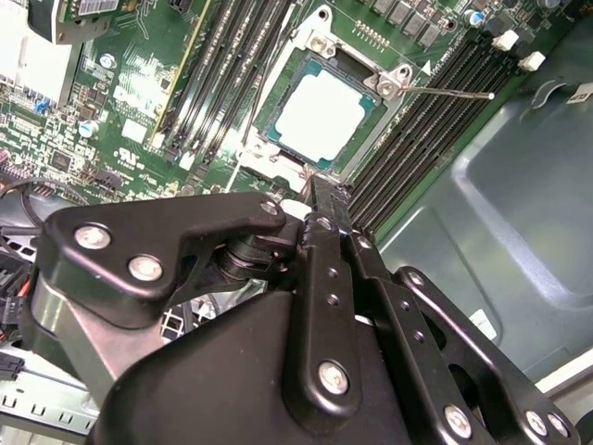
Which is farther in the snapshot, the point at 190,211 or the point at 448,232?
the point at 448,232

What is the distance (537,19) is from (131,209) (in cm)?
22.8

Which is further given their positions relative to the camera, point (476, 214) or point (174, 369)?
point (476, 214)

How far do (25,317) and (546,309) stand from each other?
171mm

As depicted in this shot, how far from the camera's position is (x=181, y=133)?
0.737ft

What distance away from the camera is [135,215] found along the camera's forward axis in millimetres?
80

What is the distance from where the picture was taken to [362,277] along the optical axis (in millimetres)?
109

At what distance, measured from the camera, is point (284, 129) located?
0.221m

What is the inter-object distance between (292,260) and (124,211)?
52mm

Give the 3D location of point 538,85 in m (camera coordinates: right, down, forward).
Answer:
(0.137, -0.076, 0.203)

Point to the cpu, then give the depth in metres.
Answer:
(321, 116), 0.216 metres

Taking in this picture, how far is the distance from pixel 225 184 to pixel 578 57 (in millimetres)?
213

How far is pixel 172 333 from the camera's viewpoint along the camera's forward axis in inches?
10.31

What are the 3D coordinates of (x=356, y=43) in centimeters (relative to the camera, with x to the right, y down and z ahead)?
(3.4, -9.8, 20.2)

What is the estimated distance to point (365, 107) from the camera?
215 mm

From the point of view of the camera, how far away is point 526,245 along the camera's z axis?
0.168m

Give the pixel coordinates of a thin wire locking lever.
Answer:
(454, 93)

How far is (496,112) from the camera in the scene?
0.224 metres

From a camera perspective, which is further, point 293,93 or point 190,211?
point 293,93
